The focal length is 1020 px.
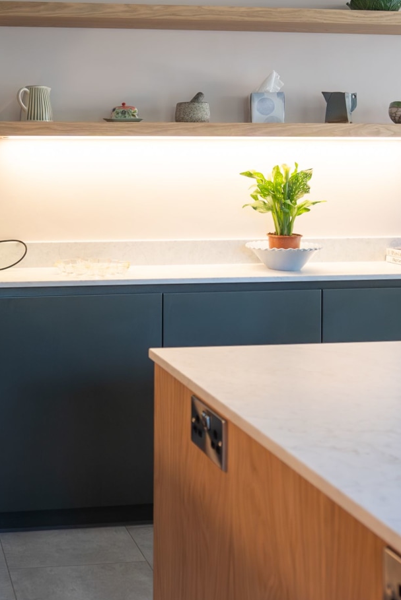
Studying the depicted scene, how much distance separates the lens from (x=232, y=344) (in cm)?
376

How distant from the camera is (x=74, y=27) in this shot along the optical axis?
3978 mm

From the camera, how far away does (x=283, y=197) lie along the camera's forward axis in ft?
13.2

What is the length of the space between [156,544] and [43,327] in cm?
158

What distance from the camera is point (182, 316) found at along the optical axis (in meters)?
3.62

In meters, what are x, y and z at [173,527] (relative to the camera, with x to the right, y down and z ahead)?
(-0.05, 0.43, 1.92)

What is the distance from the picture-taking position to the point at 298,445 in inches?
49.5

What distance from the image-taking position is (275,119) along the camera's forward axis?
4080 millimetres

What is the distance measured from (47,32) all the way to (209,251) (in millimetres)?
1069

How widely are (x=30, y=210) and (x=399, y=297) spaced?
4.80 ft

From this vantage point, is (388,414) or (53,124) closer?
(388,414)

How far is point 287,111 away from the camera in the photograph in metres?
4.23

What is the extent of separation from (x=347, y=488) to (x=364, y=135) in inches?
123

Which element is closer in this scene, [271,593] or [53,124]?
[271,593]

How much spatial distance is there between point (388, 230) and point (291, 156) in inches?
21.3

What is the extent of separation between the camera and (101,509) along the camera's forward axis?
3.66 m

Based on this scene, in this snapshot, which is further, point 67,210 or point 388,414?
point 67,210

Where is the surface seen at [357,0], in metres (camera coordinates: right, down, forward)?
(0.63, -1.19, 4.07)

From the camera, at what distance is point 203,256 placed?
416cm

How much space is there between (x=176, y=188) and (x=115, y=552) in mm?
1521

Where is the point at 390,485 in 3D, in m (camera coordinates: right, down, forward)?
(0.20, 0.20, 1.08)
